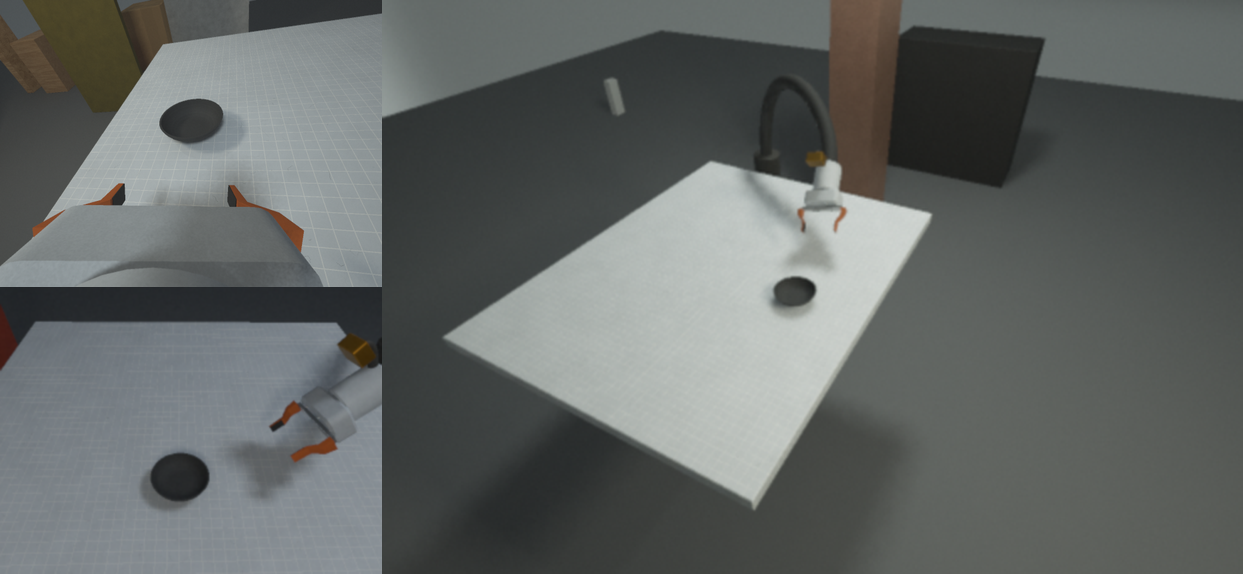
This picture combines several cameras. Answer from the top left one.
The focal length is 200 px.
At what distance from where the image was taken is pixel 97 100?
170.4 cm

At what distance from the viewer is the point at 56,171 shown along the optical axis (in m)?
1.335

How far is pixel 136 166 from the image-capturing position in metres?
0.287

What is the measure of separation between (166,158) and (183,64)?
0.318 metres

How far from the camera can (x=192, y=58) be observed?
535 mm

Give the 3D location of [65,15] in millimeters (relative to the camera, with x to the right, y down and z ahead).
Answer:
(-788, -803, 1254)

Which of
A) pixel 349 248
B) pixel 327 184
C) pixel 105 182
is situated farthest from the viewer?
pixel 105 182

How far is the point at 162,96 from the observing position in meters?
0.417

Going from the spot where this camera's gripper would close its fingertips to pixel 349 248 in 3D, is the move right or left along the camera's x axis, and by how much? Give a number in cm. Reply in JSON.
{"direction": "right", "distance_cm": 14.8}

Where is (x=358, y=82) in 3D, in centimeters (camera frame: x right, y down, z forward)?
(27.9, -10.1, 33.4)

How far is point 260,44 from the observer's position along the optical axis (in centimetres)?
52.1

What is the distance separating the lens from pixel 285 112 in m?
0.314

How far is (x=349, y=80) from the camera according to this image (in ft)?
1.120

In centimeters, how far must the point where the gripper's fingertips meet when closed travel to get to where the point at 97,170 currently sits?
19.1

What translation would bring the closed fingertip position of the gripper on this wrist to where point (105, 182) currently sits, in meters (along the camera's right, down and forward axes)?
(-0.108, 0.016, 0.122)

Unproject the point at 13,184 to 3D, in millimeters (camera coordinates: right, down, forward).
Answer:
(-1177, 267, 1325)

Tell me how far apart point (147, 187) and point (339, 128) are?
26.8cm

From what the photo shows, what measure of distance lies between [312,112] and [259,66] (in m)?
0.184

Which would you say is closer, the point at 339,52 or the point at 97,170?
the point at 97,170

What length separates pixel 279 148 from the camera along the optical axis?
265 millimetres

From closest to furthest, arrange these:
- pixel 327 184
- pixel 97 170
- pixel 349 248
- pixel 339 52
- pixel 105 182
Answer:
pixel 349 248
pixel 327 184
pixel 105 182
pixel 97 170
pixel 339 52

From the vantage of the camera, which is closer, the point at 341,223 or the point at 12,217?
the point at 341,223

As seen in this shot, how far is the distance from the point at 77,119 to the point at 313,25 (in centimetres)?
182.5

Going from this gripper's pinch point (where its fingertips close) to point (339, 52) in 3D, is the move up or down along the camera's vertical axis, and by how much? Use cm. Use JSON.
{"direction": "up", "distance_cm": 22.6}

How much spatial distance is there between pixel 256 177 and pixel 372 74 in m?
0.300

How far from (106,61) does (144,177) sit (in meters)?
1.434
